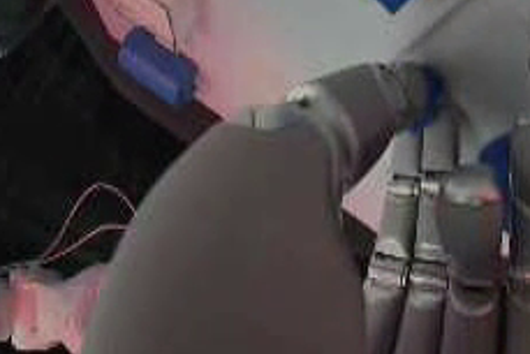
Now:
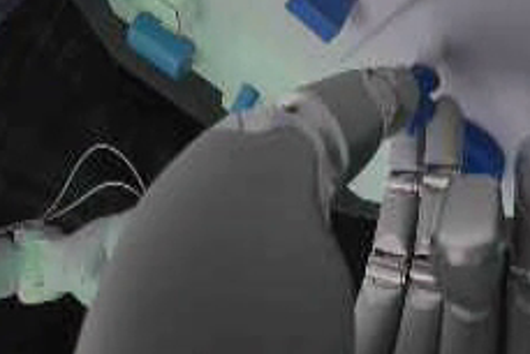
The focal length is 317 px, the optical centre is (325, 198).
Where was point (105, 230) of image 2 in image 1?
[102, 276]
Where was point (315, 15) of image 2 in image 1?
out of view
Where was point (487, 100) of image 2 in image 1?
out of view
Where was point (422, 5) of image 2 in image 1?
out of view
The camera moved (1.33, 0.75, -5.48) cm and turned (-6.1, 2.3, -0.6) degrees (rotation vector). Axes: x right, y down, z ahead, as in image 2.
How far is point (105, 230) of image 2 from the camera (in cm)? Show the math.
Match in image 1: (102, 276)
Lens distortion: too large to triangulate
Estimated depth ≈ 36.4 cm
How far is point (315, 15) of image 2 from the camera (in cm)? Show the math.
Match in image 1: out of view, so can't triangulate
Estimated depth ≈ 11.0 cm
